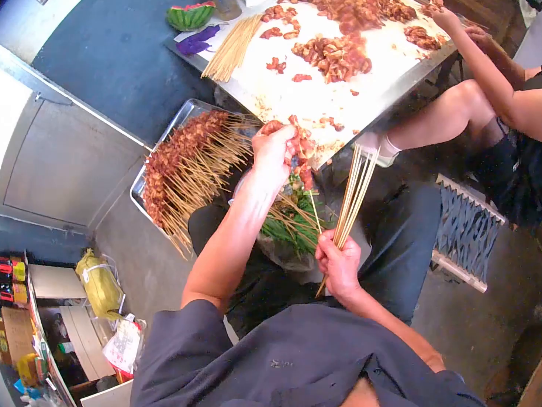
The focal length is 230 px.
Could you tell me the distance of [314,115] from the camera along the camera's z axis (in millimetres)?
415

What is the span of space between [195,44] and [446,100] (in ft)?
2.459

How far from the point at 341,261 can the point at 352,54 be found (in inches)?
16.75

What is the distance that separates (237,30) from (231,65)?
6.61 inches

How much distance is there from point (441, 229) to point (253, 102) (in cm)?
58.6

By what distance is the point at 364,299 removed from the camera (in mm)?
330

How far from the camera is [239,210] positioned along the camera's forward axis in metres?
0.353

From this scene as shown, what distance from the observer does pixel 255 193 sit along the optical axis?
0.354 metres

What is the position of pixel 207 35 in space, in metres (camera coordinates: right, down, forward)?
(-0.217, -0.567, 0.588)

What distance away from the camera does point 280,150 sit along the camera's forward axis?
1.144 feet

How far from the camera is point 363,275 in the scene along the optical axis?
42.1 centimetres

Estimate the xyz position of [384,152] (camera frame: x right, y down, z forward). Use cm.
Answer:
(37.2, -17.4, 67.1)

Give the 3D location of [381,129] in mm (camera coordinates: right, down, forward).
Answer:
(346, -239, 628)

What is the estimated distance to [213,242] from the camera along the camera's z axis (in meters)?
0.352

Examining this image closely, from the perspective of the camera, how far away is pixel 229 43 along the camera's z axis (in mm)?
534

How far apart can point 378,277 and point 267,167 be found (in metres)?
0.301

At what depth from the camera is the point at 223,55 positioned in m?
0.525

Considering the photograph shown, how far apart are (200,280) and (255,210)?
142mm
